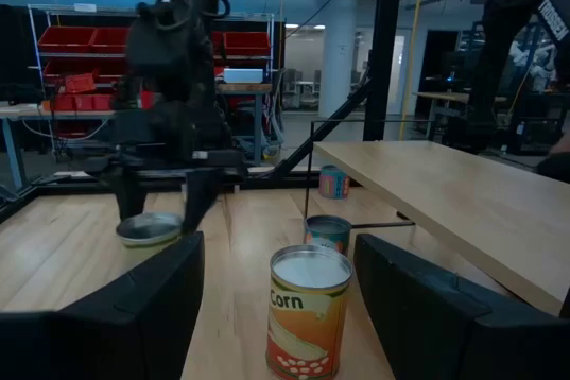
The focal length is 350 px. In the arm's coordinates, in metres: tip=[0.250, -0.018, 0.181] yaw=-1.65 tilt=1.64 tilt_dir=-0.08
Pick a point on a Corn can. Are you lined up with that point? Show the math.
Corn can: pixel (307, 310)
Where the gripper would land if lowered vertically: below the picture
Error right in the picture ≈ 0.031 m
Error up in the picture ≈ 0.133 m
Picture right, in the arm's axes = (cos(yaw), sin(yaw)) = (cos(-1.65), sin(-1.65)) = (-0.079, -0.997)
Picture up, in the arm's axes = (-sin(yaw), cos(yaw)) = (0.997, -0.079)
Move = error right × picture right + error up × picture up = 0.031 × (-0.079, -0.997) + 0.133 × (0.997, -0.079) = (0.130, -0.041) m
Target = tip + move = (0.250, -0.018) + (0.130, -0.041) = (0.380, -0.059) m
Length of the move = √(0.130² + (-0.041)²) = 0.136 m
Lined up (within 0.02 m)? 0.136 ≥ 0.02, so no
